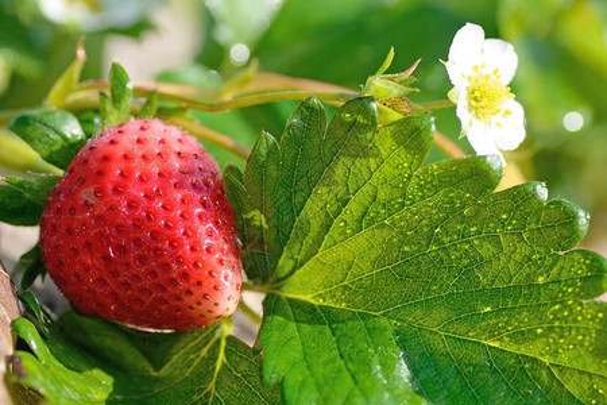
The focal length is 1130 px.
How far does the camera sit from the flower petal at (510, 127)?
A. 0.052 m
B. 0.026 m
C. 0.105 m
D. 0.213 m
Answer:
D.
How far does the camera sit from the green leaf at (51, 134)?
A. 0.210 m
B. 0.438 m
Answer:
A.
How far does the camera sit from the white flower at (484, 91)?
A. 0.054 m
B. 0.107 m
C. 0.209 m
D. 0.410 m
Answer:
C.
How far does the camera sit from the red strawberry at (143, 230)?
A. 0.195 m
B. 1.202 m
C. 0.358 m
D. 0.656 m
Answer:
A.
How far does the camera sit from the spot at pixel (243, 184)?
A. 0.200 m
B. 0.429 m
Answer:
A.
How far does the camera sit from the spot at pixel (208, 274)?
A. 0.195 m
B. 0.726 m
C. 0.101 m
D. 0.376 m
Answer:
A.
